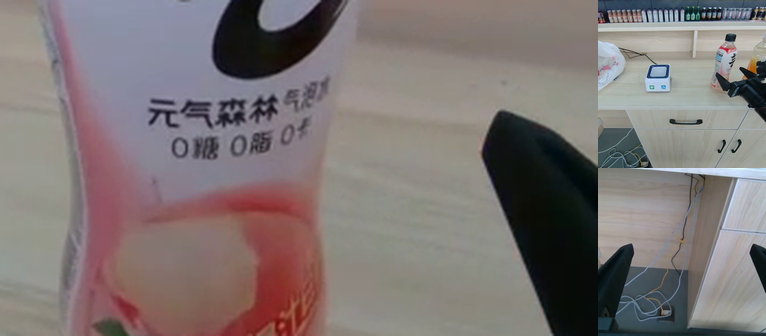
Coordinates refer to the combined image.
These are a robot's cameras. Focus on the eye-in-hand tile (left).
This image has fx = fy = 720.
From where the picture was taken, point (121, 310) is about 14.8 centimeters away.
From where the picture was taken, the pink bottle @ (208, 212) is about 13.4 centimeters away.
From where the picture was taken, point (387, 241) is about 27.5 centimeters away.
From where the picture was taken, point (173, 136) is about 12.3 centimeters away.
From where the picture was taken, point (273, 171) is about 13.5 centimeters away.
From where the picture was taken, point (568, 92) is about 38.8 centimeters away.
